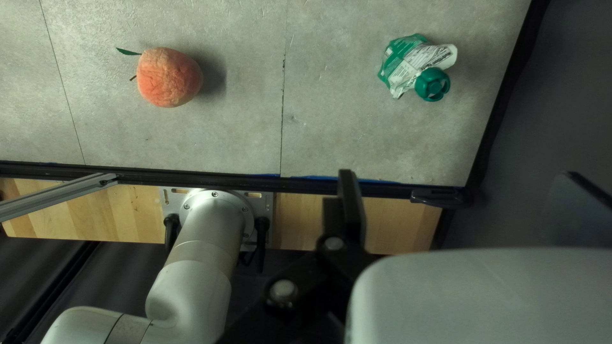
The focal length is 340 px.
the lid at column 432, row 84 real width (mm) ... 31
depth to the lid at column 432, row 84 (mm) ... 322
